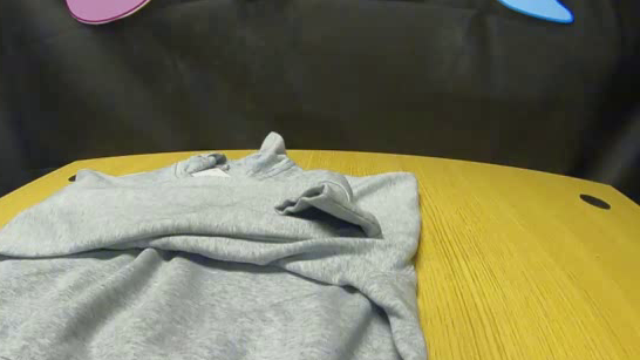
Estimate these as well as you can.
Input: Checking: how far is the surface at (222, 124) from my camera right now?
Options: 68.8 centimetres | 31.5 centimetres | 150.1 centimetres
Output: 68.8 centimetres
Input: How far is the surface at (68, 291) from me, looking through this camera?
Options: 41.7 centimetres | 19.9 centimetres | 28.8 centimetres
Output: 19.9 centimetres
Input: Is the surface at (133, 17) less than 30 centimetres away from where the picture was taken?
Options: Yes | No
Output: No
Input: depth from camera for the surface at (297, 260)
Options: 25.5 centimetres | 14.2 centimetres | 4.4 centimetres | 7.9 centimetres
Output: 25.5 centimetres
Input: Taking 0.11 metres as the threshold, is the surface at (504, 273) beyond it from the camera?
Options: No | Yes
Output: Yes
